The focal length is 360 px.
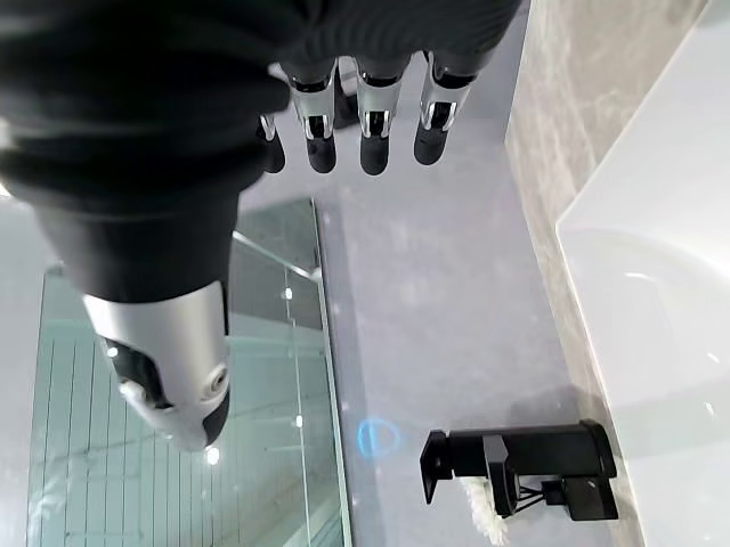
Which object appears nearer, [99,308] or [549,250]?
[99,308]

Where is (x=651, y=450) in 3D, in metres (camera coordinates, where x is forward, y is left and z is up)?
(0.282, -0.241, -0.126)

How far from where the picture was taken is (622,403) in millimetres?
301

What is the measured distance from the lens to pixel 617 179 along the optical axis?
0.231 m

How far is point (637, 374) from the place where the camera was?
294 millimetres

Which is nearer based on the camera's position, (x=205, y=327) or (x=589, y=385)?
(x=205, y=327)

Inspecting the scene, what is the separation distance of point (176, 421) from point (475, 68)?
0.419ft

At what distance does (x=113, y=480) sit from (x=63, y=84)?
87.8 centimetres

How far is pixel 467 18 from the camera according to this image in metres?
0.065

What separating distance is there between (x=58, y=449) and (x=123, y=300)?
3.100ft

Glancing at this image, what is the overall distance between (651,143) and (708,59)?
0.060 meters

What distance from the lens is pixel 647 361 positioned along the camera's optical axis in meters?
0.289

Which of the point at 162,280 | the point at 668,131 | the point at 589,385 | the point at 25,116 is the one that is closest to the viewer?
the point at 25,116

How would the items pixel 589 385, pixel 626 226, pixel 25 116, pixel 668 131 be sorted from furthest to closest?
pixel 589 385 > pixel 626 226 > pixel 668 131 > pixel 25 116

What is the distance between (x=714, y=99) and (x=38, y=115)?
0.219m

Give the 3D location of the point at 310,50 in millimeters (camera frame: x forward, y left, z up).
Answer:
(62, 6, 41)

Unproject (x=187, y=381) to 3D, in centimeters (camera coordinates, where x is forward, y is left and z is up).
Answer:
(8.1, 3.6, -2.0)

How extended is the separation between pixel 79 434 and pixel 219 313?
895mm

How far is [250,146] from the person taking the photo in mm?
61

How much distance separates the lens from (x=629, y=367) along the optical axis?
298mm

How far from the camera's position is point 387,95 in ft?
0.468

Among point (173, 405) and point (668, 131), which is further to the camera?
point (668, 131)

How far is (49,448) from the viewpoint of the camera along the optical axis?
754 millimetres
